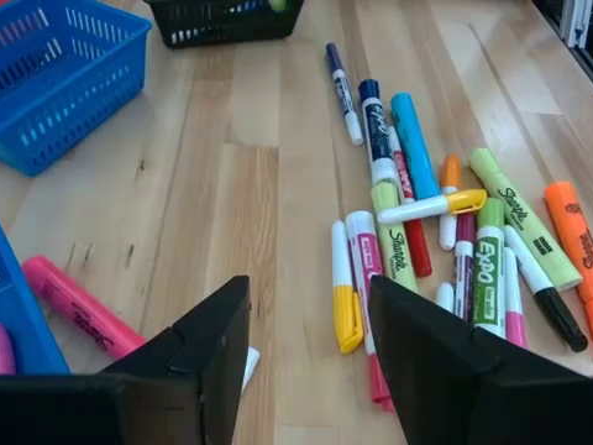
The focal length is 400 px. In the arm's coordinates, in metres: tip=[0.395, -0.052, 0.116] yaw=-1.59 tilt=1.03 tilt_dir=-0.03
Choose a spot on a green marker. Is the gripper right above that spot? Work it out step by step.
Green marker: pixel (554, 261)
Where the gripper would land: (292, 415)
Offset right in the image ≈ 0.168 m
Offset up in the image ≈ 0.087 m
Image right, in the arm's axes = (cos(yaw), sin(yaw)) = (cos(-1.59), sin(-1.59)) = (-0.019, -1.000)
Image up, in the arm's axes = (-sin(yaw), cos(yaw)) = (1.000, -0.019)
Move = offset right × image right + offset up × image up = 0.168 × (-0.019, -1.000) + 0.087 × (1.000, -0.019) = (0.084, -0.170) m
New position = tip + move = (0.395, -0.052) + (0.084, -0.170) = (0.479, -0.222) m
Length of the move = √(0.084² + (-0.170)²) = 0.190 m
Lined up (within 0.02 m)? 0.190 ≥ 0.02, so no
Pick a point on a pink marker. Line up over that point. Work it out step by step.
Pink marker: pixel (367, 265)
Where the gripper would land: (292, 415)
Offset right in the image ≈ 0.046 m
Offset up in the image ≈ 0.080 m
Image right, in the arm's axes = (cos(yaw), sin(yaw)) = (cos(-1.59), sin(-1.59)) = (-0.019, -1.000)
Image up, in the arm's axes = (-sin(yaw), cos(yaw)) = (1.000, -0.019)
Move = offset right × image right + offset up × image up = 0.046 × (-0.019, -1.000) + 0.080 × (1.000, -0.019) = (0.079, -0.048) m
New position = tip + move = (0.395, -0.052) + (0.079, -0.048) = (0.474, -0.100) m
Length of the move = √(0.079² + (-0.048)²) = 0.092 m
Lined up before moving (within 0.02 m)? 0.092 ≥ 0.02, so no
